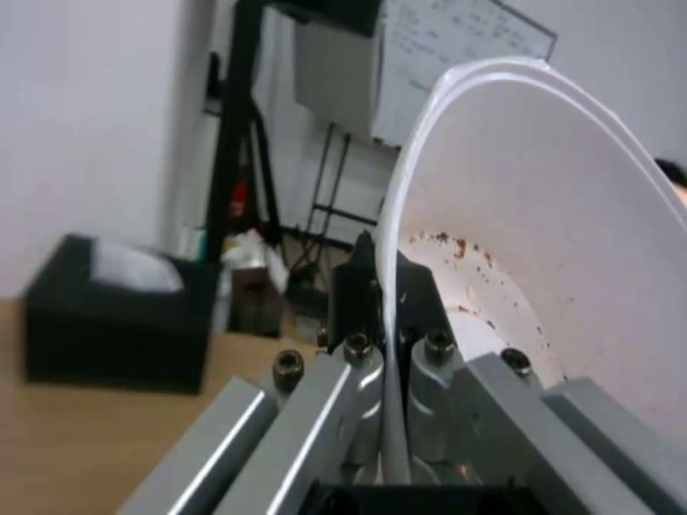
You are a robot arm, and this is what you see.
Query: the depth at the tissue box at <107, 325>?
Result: 16.1 inches
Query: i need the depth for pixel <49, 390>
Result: 16.3 inches
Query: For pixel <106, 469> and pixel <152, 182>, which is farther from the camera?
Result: pixel <152, 182>
